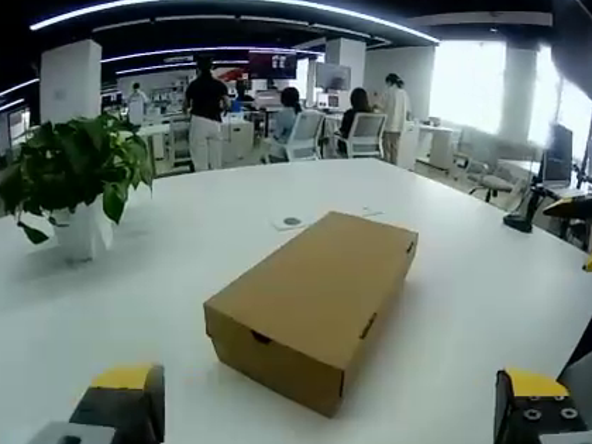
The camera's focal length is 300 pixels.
Distance of point (370, 185) relative to point (396, 412)?
(a) 843.9 centimetres
(b) 387.8 centimetres
(c) 178.2 centimetres
(d) 81.9 centimetres
(d) 81.9 centimetres
Please report the distance between the lens and point (370, 185).
(a) 55.3 centimetres
(b) 98.8 centimetres
(b) 98.8 centimetres
From this vantage point, how far off is point (396, 316)?
(a) 22.1 centimetres
(b) 39.6 centimetres
(b) 39.6 centimetres
What's the range from the camera to point (138, 23)?
(a) 199.4 centimetres
(b) 372.2 centimetres
(c) 106.8 centimetres
(b) 372.2 centimetres
How far into the scene is point (107, 320), counting from the camera?
(a) 11.6 centimetres
(b) 20.7 centimetres
(c) 36.9 centimetres
(c) 36.9 centimetres
